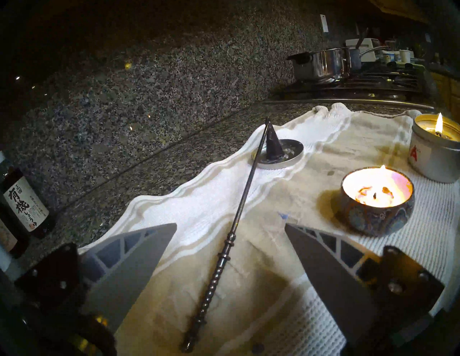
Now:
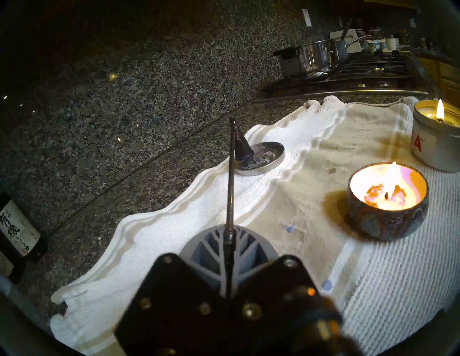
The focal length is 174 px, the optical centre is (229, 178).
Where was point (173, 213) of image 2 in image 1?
[179, 196]
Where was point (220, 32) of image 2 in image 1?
[238, 32]
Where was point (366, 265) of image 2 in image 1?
hidden
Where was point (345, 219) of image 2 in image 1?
[337, 214]
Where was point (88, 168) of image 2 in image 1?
[102, 153]
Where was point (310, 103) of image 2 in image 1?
[318, 108]
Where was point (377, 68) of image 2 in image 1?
[388, 79]
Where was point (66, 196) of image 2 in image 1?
[78, 178]
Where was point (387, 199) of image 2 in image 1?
[375, 198]
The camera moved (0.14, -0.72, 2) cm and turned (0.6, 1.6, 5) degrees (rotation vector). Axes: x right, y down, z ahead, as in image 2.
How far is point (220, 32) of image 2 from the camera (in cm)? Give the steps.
Match in image 1: (238, 32)
Lens distortion: too large to triangulate
Estimated depth ≈ 52.7 cm
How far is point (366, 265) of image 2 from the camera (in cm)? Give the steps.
Match in image 1: hidden, so can't triangulate
Estimated depth ≈ 10.1 cm
